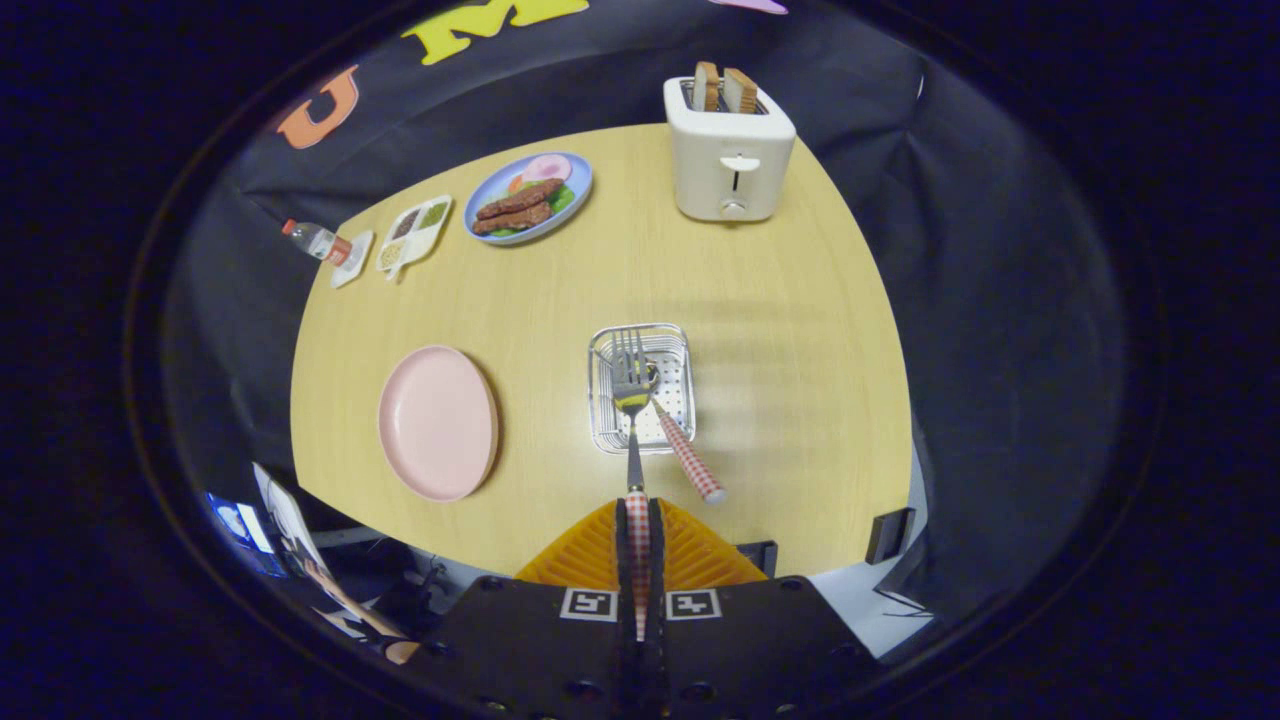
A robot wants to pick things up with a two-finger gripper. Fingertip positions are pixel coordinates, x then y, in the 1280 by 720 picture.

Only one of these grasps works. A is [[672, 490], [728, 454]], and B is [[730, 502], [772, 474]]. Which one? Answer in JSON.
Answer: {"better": "A", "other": "misses"}

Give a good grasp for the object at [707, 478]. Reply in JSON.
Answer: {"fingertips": [[671, 477], [716, 451]]}

